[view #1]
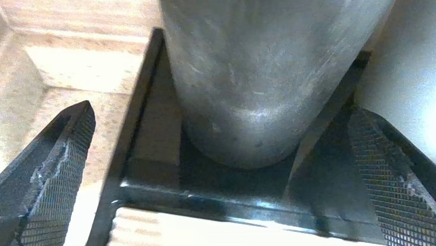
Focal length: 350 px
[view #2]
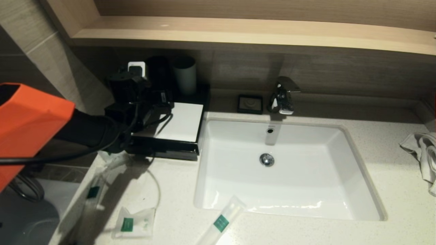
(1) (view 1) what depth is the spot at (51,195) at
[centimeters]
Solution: 8.1 centimeters
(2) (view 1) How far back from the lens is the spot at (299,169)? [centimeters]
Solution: 15.5 centimeters
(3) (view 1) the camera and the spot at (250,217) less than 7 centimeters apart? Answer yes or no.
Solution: no
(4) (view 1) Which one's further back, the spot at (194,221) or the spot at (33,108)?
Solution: the spot at (33,108)
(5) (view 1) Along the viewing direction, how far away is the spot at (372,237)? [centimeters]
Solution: 14.1 centimeters
